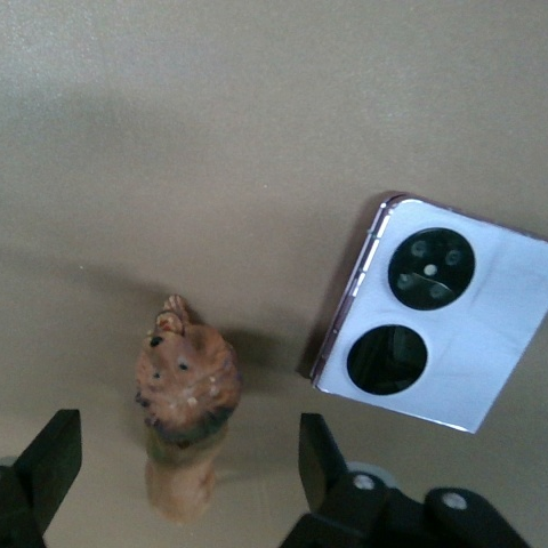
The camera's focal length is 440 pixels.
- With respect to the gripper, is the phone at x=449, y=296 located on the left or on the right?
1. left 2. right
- 2. right
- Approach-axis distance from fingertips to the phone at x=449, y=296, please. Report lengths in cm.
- 0.7 cm.
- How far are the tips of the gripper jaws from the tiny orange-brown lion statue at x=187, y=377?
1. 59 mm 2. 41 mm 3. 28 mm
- 1. 59 mm
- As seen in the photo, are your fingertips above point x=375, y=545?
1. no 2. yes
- 2. yes
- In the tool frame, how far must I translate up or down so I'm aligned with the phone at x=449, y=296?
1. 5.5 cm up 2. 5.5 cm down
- 1. 5.5 cm up
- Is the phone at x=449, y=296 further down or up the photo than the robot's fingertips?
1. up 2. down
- 1. up
